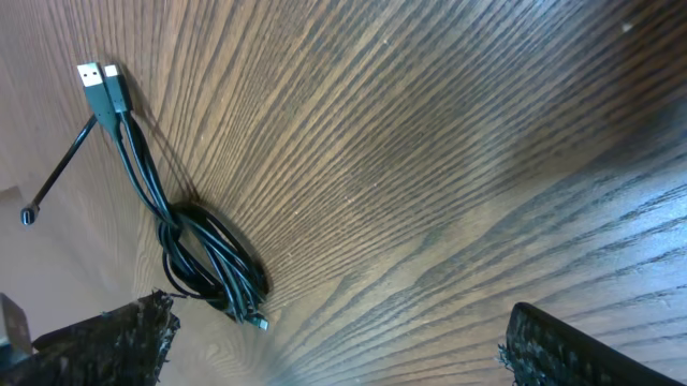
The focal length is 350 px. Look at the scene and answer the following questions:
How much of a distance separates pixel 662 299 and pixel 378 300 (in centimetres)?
12.3

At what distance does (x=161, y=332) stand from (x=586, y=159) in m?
0.13

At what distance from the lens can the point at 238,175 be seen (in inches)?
8.44

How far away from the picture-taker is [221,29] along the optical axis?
0.16 meters

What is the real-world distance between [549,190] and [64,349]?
5.23 inches

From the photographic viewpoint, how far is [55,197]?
1.918ft

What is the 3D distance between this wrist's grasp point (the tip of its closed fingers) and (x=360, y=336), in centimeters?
15.2

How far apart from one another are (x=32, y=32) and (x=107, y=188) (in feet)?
0.53

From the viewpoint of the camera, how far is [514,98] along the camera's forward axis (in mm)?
105

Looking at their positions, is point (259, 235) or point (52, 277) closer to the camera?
point (259, 235)

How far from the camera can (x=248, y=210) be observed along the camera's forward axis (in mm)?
230

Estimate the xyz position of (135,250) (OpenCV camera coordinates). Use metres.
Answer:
(-0.266, 0.077, 0.451)

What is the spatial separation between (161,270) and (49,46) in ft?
0.87

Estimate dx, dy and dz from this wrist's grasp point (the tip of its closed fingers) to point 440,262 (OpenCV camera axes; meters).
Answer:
(0.045, -0.003, 0.061)

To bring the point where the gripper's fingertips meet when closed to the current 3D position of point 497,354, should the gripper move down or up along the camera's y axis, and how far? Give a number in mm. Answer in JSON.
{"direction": "down", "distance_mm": 43}

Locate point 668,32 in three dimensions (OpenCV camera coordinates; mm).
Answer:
(75, -36, 79)

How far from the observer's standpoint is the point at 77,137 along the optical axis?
335 millimetres

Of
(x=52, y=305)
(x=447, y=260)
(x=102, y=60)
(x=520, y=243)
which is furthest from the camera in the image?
(x=52, y=305)

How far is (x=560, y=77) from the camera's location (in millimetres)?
95

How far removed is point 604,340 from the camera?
12.9 cm

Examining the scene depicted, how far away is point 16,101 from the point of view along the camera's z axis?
412 mm

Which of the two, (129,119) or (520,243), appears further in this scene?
(129,119)

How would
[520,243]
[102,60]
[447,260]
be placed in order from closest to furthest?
[520,243], [447,260], [102,60]

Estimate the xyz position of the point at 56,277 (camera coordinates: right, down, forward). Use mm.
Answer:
(-656, 198, 796)

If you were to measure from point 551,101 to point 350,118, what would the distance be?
7.2cm

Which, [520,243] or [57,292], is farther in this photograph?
[57,292]

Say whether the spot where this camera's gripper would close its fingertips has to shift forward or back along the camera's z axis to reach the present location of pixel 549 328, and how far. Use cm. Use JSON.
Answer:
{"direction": "back", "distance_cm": 1.9}
